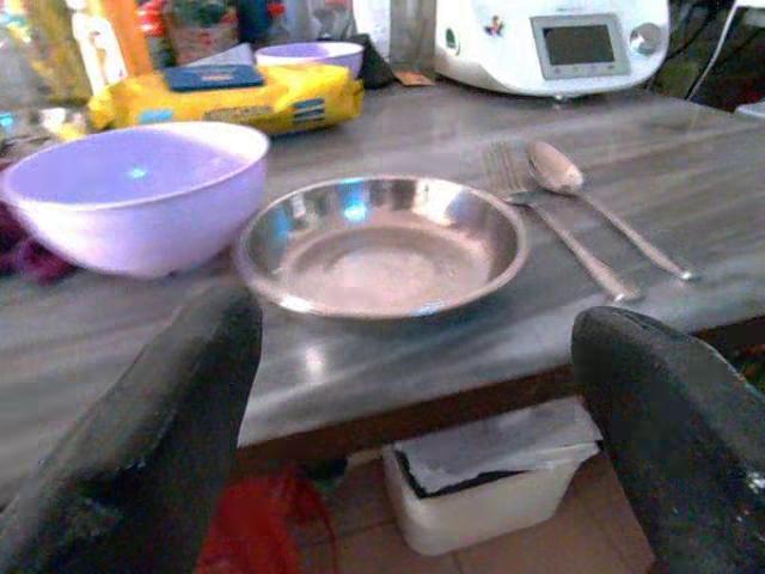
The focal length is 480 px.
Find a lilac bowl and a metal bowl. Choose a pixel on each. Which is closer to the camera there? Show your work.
Lilac bowl: at (139, 202), depth ~ 23.7 cm
Metal bowl: at (371, 248), depth ~ 29.3 cm
Depths: 23.7 < 29.3
Answer: lilac bowl
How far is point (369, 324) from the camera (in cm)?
22.6
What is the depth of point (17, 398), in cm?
20.8
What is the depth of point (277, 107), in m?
0.467
